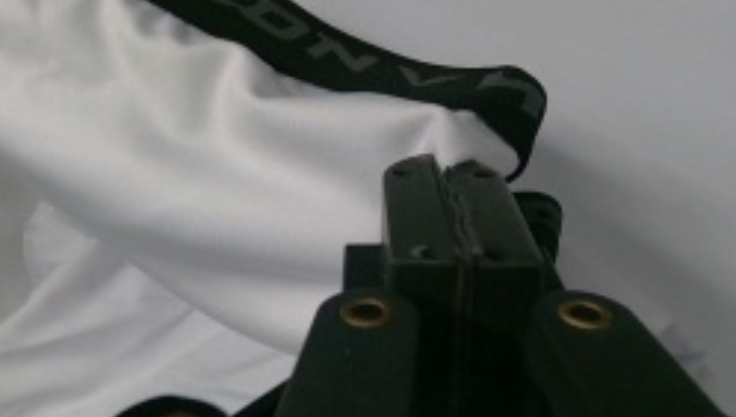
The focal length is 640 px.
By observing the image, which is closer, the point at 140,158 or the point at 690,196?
the point at 140,158

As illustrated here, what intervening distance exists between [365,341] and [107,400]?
186 millimetres

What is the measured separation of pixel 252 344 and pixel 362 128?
0.379 feet

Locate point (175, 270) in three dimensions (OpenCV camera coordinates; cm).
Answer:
(-4.2, 1.3, 14.3)

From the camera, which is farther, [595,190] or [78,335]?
[78,335]

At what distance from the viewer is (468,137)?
124 millimetres

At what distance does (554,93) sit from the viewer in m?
0.22

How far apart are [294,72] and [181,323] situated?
0.373 feet

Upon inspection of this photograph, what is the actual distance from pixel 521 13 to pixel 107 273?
0.608 feet

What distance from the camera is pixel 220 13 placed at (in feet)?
0.52

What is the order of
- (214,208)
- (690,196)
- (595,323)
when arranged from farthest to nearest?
(690,196), (214,208), (595,323)

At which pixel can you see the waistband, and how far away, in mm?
(338, 45), 164 mm

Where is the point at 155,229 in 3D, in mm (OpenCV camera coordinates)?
(-43, 4, 129)

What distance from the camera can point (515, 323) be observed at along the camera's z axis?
7.7 centimetres

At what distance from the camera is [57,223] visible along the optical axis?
0.29 meters

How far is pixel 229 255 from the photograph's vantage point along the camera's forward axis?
0.13 metres

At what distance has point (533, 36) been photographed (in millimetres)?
237

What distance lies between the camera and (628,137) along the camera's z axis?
0.20 meters
